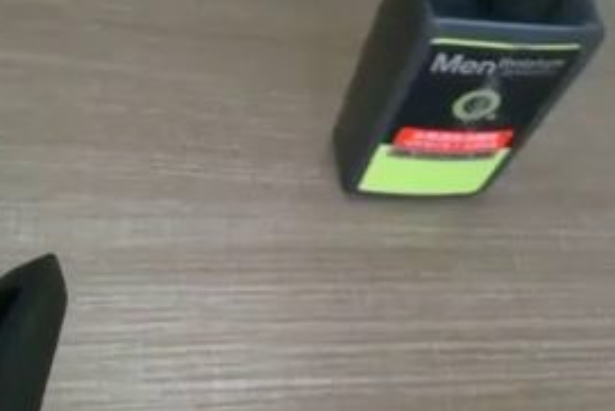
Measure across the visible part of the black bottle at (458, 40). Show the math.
Real size ≈ 6.9 cm
Edges: (379, 11), (571, 81)
Size in pixels = √((571 − 379)² + (81 − 11)²) = 204 px
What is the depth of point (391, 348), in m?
0.29
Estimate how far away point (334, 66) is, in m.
0.34
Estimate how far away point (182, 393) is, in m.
0.27
